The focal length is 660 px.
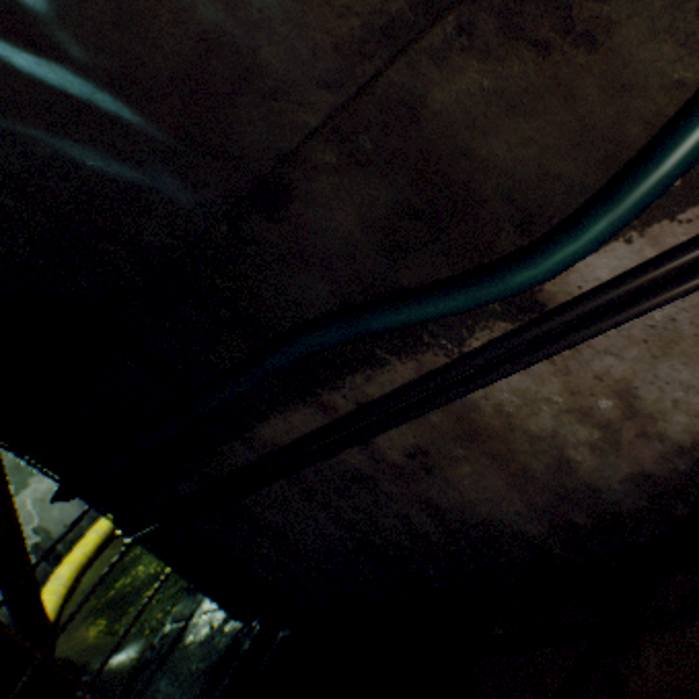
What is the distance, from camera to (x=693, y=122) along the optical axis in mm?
1704

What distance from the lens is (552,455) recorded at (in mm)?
2956

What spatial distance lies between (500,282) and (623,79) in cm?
80

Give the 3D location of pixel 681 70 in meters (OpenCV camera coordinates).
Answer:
(0.98, -0.82, 1.75)

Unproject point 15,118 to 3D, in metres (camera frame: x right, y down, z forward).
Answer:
(-1.13, -0.82, 2.50)

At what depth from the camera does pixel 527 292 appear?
2.47 meters

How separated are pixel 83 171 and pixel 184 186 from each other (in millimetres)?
371

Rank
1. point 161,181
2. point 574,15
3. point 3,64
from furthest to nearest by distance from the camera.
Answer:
point 161,181
point 3,64
point 574,15

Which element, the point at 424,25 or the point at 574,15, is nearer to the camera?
the point at 574,15

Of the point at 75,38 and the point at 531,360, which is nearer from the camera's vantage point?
the point at 75,38

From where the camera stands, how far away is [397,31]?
77.9 inches

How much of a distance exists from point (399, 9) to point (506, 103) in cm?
43

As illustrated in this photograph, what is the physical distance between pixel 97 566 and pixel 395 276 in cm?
1284

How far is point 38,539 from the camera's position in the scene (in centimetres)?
1374

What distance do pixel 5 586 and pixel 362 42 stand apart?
10127mm

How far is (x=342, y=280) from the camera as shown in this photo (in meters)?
2.81

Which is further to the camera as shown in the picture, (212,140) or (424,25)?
(212,140)

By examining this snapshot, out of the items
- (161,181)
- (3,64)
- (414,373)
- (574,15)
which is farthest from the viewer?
(414,373)

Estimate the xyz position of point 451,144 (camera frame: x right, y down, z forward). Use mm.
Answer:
(360, -708, 2194)

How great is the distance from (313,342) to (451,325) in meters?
0.61

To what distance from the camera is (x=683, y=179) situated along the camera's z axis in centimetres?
194

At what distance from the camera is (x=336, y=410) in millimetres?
3383

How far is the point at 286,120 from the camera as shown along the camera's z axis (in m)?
2.34
